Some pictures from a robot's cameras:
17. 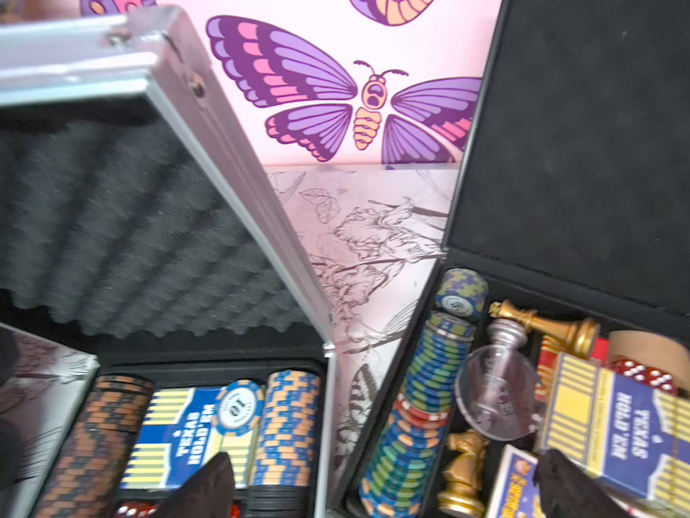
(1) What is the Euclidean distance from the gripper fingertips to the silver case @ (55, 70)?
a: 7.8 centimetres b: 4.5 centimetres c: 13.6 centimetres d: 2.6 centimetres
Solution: c
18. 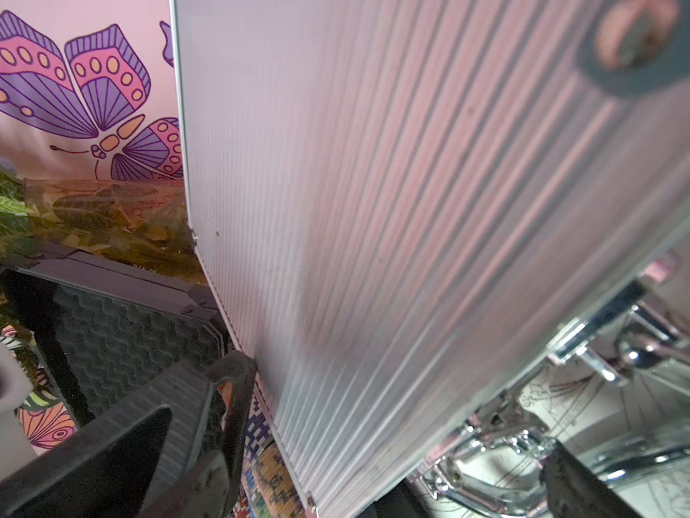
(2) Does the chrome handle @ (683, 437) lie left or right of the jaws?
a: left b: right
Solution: b
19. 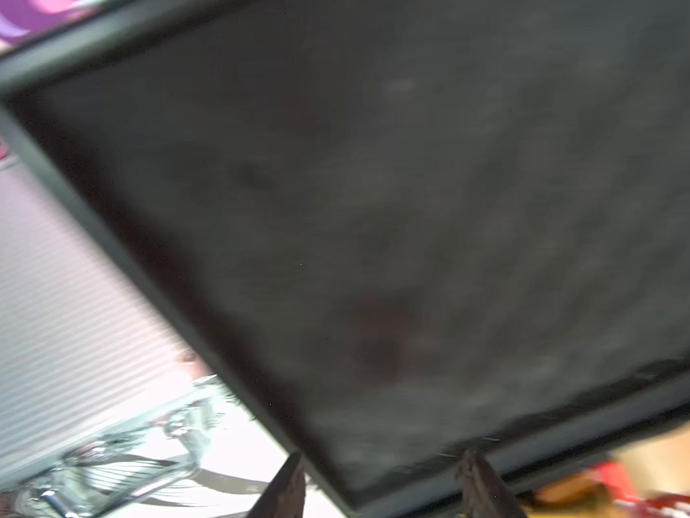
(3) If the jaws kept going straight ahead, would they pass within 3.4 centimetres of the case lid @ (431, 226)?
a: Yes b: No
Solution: b
